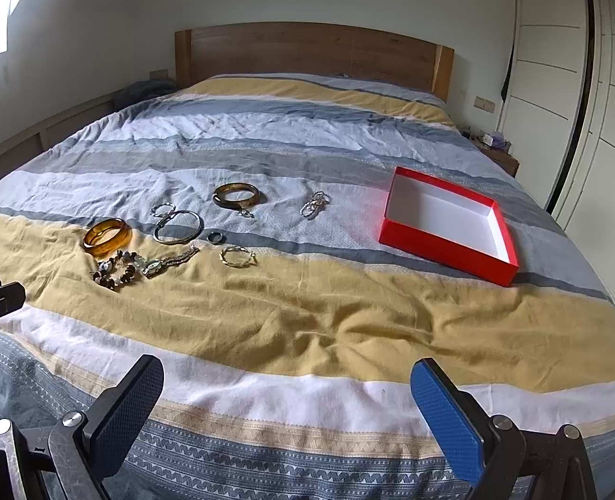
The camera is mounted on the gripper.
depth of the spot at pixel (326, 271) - 13.0 inches.
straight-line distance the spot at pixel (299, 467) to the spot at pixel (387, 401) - 3.5 inches.
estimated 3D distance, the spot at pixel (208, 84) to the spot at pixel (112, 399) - 67.8 inches.
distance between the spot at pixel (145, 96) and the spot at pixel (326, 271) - 78.5 inches.
